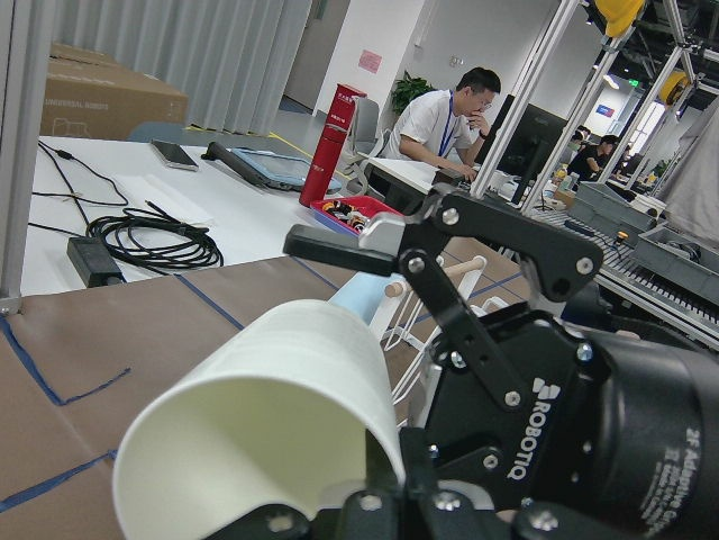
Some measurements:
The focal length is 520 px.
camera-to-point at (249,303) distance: 740 mm
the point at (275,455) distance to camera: 197 mm
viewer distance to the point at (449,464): 188 mm
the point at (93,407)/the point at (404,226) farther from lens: the point at (93,407)
